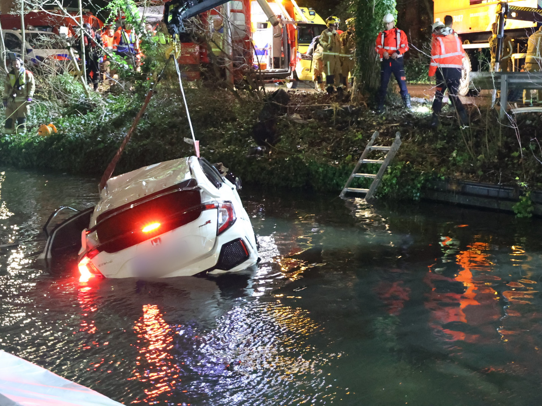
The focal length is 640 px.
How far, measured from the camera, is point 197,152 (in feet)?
27.6

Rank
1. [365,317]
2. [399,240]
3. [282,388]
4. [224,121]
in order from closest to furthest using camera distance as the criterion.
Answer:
[282,388]
[365,317]
[399,240]
[224,121]

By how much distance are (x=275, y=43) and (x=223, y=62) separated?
10.4ft

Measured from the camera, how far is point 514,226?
9.73m

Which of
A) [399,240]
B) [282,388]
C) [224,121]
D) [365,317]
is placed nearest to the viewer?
[282,388]

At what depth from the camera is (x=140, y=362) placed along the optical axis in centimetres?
520

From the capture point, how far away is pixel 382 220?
10.4 metres

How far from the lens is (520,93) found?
11.8 meters

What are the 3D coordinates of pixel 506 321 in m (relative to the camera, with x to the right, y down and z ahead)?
(2.13, 1.08, 5.81)

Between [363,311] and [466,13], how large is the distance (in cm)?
1563

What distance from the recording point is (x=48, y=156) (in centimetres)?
1815

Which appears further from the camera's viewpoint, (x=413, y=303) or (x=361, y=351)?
(x=413, y=303)

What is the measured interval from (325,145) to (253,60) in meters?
3.83

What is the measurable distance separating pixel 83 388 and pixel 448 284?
5529 millimetres

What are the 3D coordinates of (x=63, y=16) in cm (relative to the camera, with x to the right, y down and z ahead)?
(-656, -589, 2018)

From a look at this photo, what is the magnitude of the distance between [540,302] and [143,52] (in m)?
15.1

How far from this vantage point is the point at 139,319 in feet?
20.2

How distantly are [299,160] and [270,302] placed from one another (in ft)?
23.7

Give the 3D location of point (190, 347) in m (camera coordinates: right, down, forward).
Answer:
(-0.69, 1.24, 5.48)

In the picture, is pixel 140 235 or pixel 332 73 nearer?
pixel 140 235

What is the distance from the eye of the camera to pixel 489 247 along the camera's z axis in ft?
27.9

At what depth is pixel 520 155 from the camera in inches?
425
